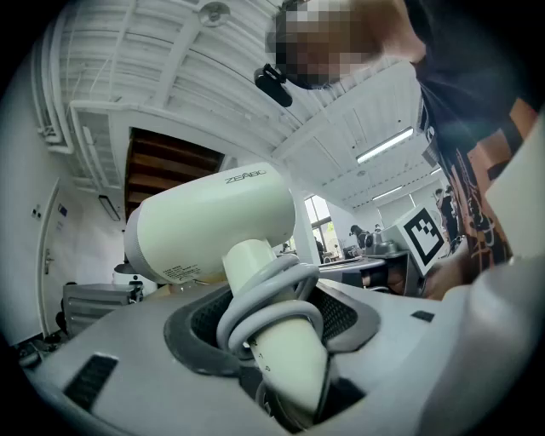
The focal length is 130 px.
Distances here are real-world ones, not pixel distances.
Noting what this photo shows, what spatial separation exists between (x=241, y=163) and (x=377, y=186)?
464.9 centimetres

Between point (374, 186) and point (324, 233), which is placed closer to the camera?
point (374, 186)

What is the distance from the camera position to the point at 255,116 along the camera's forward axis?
130.9 cm

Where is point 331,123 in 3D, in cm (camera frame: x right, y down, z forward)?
(74.5, -121.5, 135.1)

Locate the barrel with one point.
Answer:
(214,224)

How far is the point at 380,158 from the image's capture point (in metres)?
2.386

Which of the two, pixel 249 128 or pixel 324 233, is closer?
pixel 249 128

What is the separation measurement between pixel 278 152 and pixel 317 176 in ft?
4.371

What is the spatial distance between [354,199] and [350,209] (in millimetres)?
615

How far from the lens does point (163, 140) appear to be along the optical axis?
45.13 inches

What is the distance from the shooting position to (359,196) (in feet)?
13.951

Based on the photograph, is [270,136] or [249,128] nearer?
[249,128]

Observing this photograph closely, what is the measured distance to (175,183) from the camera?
1.554 meters

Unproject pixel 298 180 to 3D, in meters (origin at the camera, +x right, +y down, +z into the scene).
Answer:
(0.436, -0.672, 2.181)

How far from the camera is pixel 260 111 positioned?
1.256 meters

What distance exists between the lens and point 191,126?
104.1 centimetres

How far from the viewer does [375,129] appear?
162.7 centimetres

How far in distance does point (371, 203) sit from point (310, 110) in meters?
5.333
